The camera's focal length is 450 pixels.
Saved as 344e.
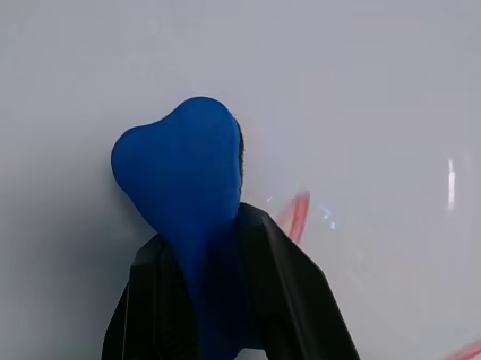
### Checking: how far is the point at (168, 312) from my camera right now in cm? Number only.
9.8

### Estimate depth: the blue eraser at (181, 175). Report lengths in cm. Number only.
12.2

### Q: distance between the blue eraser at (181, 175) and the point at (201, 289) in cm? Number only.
3.2

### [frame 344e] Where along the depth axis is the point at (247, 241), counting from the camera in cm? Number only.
10.5

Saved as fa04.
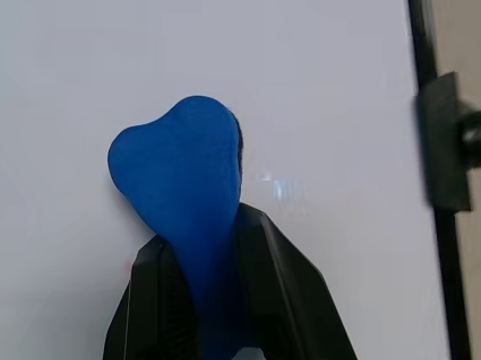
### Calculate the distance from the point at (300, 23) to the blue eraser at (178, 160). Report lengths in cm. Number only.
7.3

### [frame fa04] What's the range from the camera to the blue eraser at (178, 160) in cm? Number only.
12.5

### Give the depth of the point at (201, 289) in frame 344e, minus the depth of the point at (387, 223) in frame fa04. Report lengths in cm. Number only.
-3.0

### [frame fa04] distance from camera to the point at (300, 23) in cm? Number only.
16.2

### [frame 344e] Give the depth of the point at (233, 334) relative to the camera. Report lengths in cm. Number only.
12.5

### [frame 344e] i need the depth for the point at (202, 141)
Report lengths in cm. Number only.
12.5

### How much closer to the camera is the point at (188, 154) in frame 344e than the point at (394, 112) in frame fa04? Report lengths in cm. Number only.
3.0

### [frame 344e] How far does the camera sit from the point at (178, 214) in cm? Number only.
12.1

